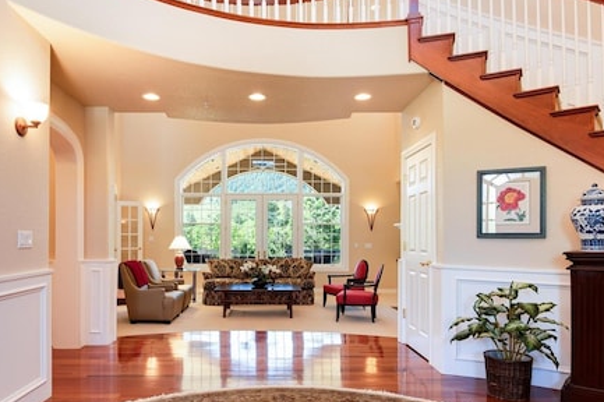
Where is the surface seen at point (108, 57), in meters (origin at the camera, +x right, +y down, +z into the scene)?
(-1.62, -1.18, 3.36)

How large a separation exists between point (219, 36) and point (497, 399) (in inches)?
146

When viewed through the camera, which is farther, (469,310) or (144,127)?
(144,127)

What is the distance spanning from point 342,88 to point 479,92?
4.00 feet

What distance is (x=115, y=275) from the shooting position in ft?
15.1

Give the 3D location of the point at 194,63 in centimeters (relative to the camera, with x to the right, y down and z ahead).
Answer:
(-94, -117, 353)

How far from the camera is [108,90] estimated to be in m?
4.11

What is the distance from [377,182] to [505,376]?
289 inches

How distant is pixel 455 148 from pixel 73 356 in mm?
4257

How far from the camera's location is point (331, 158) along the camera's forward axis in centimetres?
1032

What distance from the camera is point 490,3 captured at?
147 inches

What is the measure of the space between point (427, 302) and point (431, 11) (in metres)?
2.77

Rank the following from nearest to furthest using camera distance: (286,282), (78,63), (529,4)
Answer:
1. (78,63)
2. (529,4)
3. (286,282)

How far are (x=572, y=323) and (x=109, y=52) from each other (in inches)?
162

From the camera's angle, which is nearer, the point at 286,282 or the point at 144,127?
the point at 286,282

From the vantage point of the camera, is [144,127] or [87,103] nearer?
[87,103]

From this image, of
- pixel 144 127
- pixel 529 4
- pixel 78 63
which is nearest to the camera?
pixel 78 63

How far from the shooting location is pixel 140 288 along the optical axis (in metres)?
5.77

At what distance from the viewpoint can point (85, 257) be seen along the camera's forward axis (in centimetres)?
445

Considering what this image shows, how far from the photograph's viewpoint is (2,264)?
7.80ft

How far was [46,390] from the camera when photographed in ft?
9.13

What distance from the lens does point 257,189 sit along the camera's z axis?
397 inches

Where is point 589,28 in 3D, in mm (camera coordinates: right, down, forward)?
(2197, -1311, 3530)
